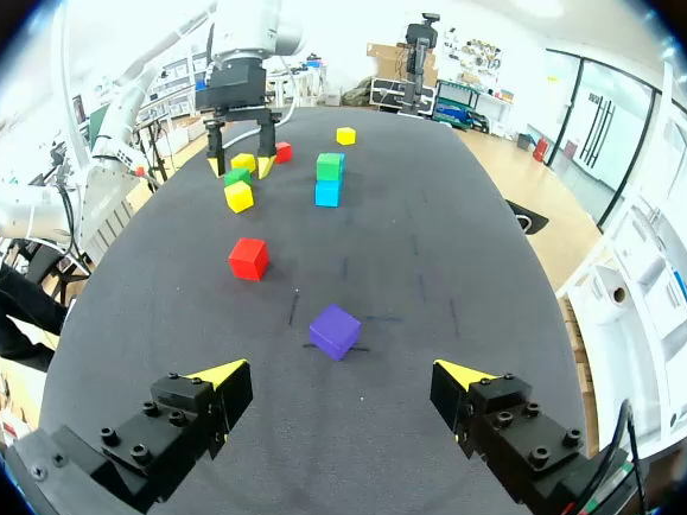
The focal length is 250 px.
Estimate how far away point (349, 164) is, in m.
0.422
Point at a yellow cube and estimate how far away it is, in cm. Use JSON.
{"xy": [239, 195], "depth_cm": 30.5}
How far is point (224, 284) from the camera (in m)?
0.244
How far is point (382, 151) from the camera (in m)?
0.474
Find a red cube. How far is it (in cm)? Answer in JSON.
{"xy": [249, 258], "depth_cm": 23.0}
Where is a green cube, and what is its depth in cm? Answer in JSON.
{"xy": [328, 163], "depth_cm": 30.2}
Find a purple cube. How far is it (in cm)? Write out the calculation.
Pixel: (336, 329)
Edges: (320, 348), (349, 315)
Apparent size = sqrt((349 - 320)^2 + (348 - 315)^2) = 44 px
Real size: about 3.6 cm
Distance = focal length * real size / apparent size = 250 * 3.6 / 44 = 20.5 cm
